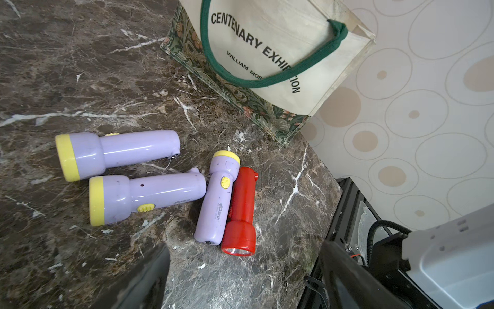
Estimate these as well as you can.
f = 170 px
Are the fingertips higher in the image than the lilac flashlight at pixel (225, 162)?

No.

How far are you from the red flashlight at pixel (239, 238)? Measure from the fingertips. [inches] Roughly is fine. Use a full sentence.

Measured from the fingertips, the red flashlight at pixel (239, 238) is 5 inches away.

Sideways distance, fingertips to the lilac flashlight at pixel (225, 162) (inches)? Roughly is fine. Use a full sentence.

The TCP must translate sideways to align with the lilac flashlight at pixel (225, 162), by 1 inch to the left.

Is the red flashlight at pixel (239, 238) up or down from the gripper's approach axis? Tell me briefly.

Move the gripper down.

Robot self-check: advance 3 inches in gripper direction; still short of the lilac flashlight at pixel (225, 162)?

yes

